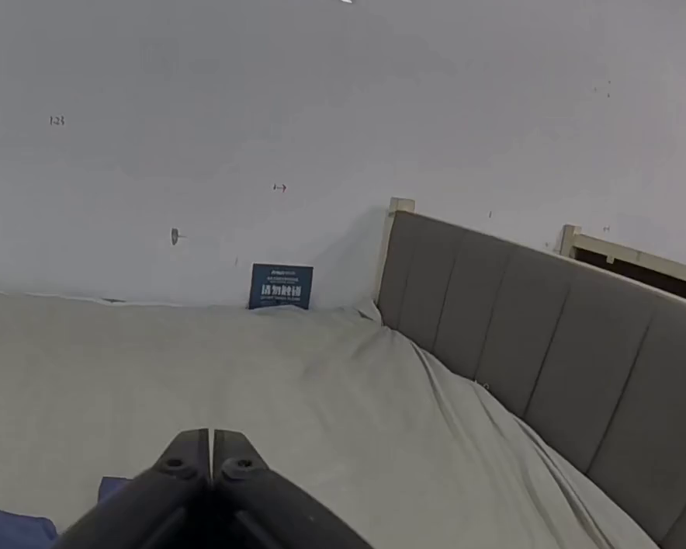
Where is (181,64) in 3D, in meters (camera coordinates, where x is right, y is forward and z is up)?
(-0.389, 0.978, 0.539)

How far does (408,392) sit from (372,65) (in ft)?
2.90

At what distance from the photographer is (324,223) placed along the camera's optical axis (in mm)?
1237

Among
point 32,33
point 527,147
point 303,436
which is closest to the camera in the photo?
point 303,436

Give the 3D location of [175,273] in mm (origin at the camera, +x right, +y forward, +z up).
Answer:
(-442, 1112, -1)

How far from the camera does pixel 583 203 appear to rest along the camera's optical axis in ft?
5.38

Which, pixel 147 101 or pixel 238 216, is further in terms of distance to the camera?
pixel 238 216

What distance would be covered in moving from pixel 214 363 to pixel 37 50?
0.90 meters

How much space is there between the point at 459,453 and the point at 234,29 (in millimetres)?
1071

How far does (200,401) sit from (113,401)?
0.453 feet

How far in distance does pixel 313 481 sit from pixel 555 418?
1.228ft

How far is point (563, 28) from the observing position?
1.42 m

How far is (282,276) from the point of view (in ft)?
4.03

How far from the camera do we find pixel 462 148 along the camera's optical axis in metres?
1.35

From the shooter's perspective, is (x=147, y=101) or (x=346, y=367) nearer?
(x=346, y=367)

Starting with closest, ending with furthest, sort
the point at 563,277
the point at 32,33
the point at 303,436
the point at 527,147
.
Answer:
1. the point at 303,436
2. the point at 563,277
3. the point at 32,33
4. the point at 527,147

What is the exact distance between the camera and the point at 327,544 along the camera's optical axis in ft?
0.22

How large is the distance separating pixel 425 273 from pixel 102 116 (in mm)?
884

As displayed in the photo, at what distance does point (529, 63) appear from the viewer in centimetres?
138.7

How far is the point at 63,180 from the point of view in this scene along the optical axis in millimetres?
934

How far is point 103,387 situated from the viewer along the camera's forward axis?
2.042 ft

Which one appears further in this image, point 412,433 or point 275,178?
point 275,178

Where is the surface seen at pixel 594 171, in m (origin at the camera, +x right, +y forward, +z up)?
(1.055, 1.630, 0.383)
